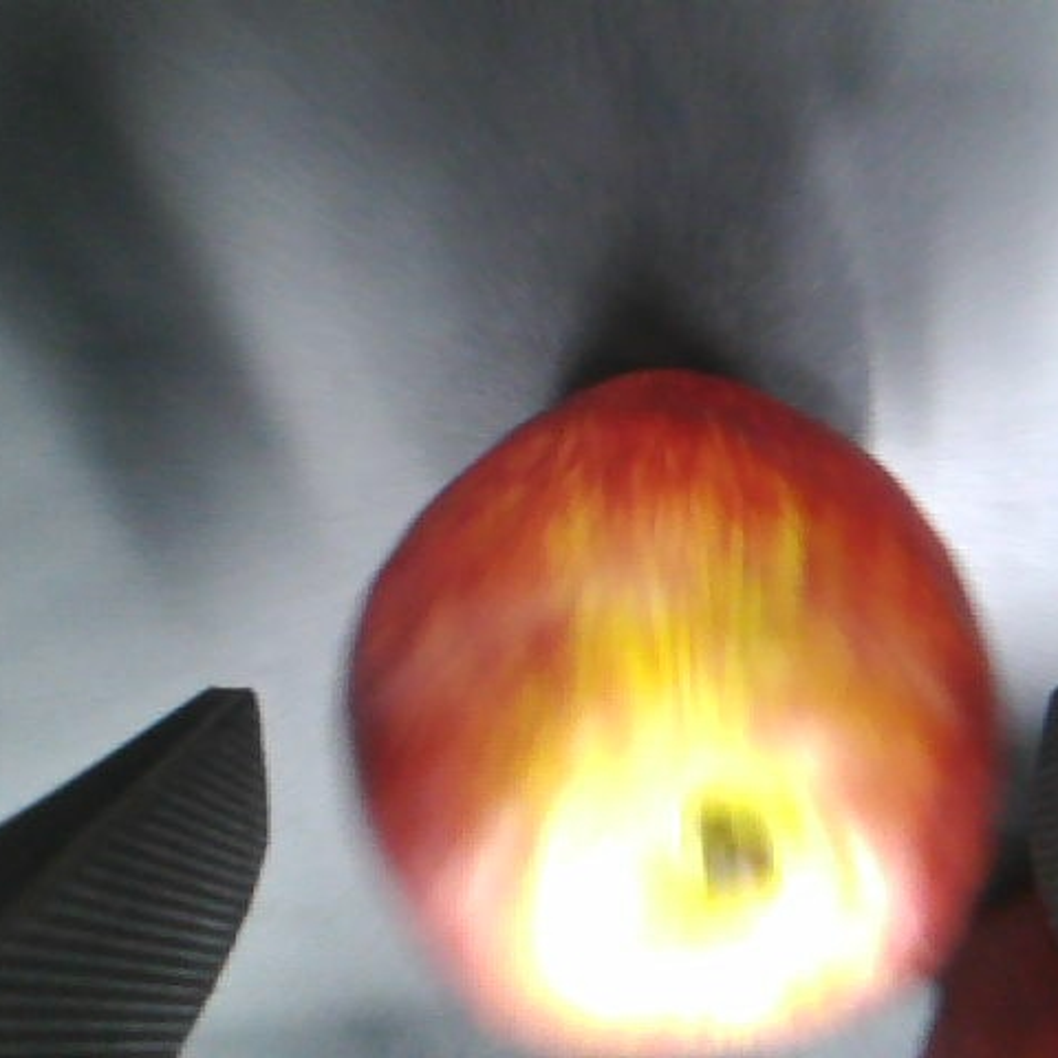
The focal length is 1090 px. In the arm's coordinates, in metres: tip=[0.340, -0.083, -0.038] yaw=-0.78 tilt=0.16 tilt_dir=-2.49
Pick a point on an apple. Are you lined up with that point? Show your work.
Apple: at (679, 664)
Spot straight below the gripper: (654, 772)
Error right in the picture ≈ 0.002 m
Error up in the picture ≈ 0.027 m
Picture right, in the arm's axes = (cos(yaw), sin(yaw)) = (cos(-0.78), sin(-0.78)) = (0.711, -0.703)
Picture up, in the arm's axes = (-sin(yaw), cos(yaw)) = (0.703, 0.711)
Move = error right * picture right + error up * picture up = 0.002 * (0.711, -0.703) + 0.027 * (0.703, 0.711) = (0.020, 0.018) m
New position = tip + move = (0.340, -0.083) + (0.020, 0.018) = (0.360, -0.065) m
Distance to move = sqrt(0.020^2 + 0.018^2) = 0.027 m
Lined up (within 0.02 m)? 0.027 >= 0.02, so no
